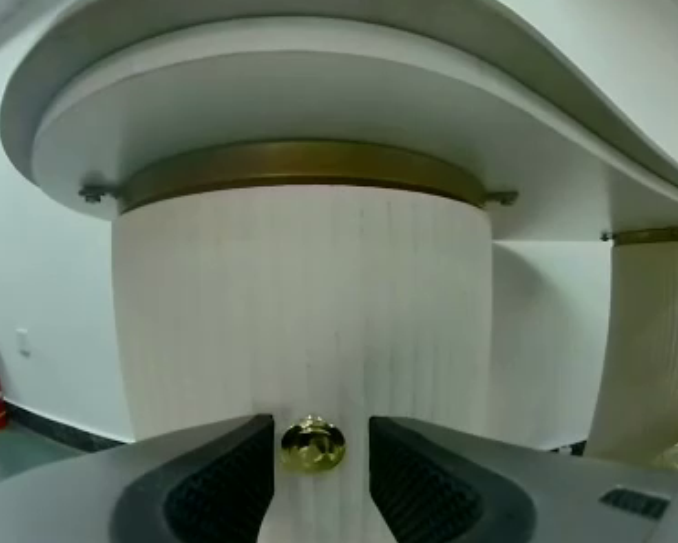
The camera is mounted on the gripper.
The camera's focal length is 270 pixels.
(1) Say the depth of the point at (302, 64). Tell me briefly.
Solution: 10.3 cm or so.
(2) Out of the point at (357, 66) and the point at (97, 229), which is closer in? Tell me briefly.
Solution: The point at (357, 66).
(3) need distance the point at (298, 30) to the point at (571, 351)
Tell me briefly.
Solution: Straight line: 94.4 cm.
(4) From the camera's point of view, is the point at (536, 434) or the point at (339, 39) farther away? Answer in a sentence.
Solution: It would be the point at (536, 434).
